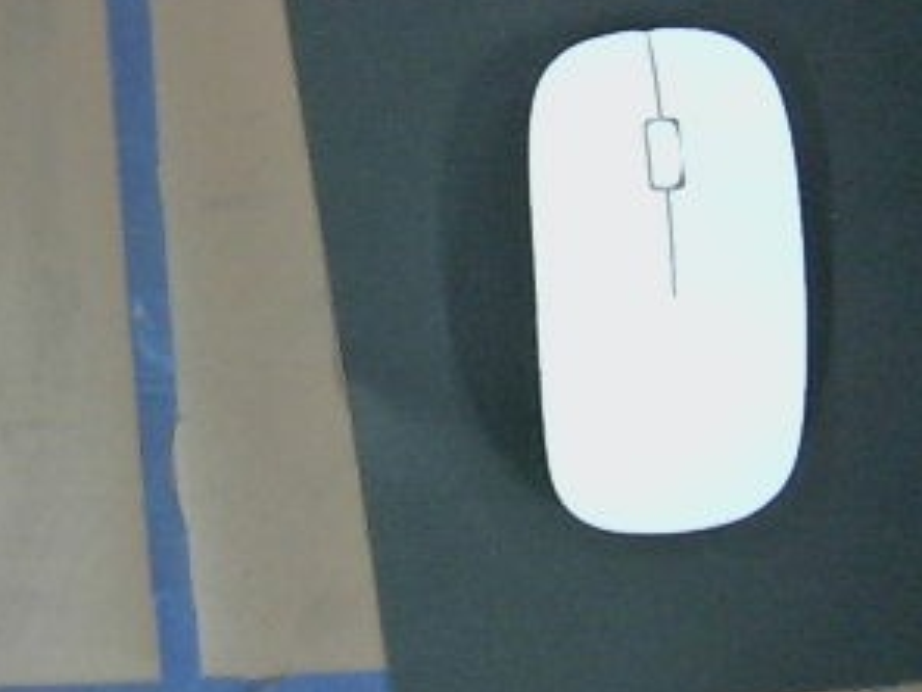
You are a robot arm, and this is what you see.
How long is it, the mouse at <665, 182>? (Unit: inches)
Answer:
4.3 inches
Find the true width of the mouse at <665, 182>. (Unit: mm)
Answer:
58 millimeters
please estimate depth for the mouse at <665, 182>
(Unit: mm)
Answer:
305 millimeters
